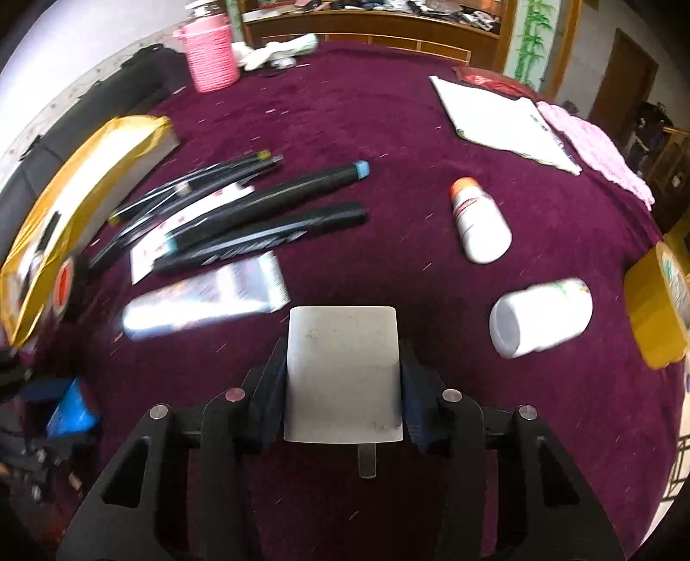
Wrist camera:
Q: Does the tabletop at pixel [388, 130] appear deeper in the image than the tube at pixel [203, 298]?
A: yep
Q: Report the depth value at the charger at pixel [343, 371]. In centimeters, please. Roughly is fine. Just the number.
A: 10
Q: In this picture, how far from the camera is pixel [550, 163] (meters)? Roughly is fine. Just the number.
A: 0.21
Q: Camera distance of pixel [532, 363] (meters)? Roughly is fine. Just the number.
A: 0.12
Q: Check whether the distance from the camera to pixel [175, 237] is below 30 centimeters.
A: yep
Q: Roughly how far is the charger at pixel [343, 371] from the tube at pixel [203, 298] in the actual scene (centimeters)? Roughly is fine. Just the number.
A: 9
